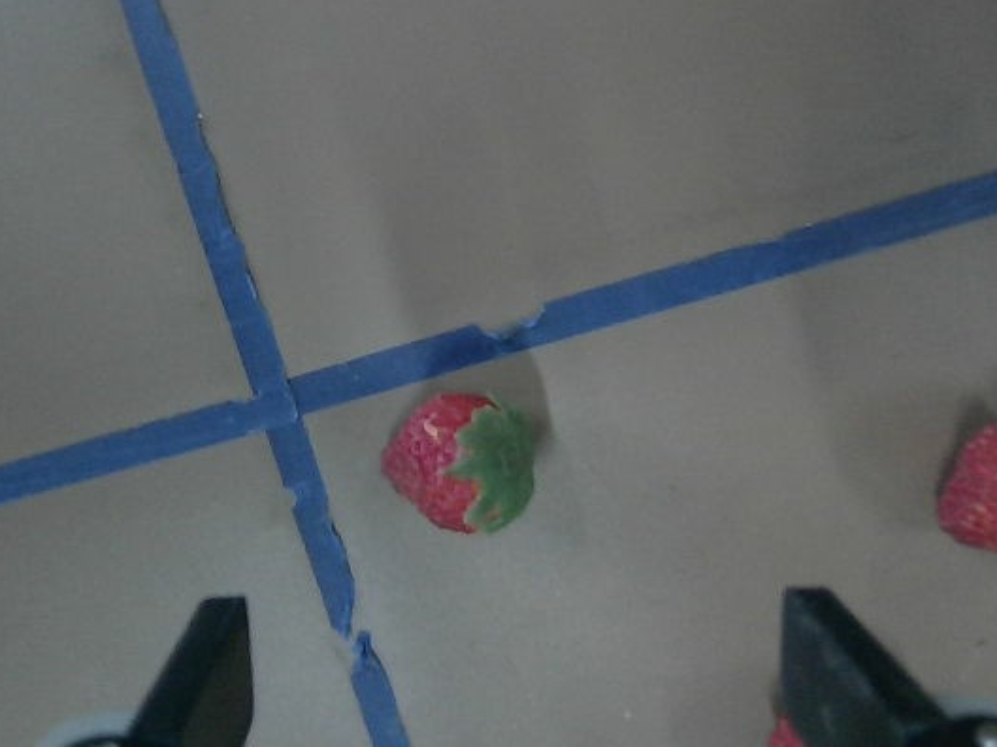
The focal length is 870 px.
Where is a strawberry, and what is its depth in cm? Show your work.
Position in the image: (460, 459)
Opposite edges: (410, 415), (525, 507)
Apparent size = sqrt((525 - 410)^2 + (507 - 415)^2) = 147 px
Real size: about 3.3 cm
Distance = focal length * real size / apparent size = 870 * 3.3 / 147 = 19.5 cm
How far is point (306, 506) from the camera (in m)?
0.222
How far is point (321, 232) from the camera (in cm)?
21.2
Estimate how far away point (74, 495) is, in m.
0.225
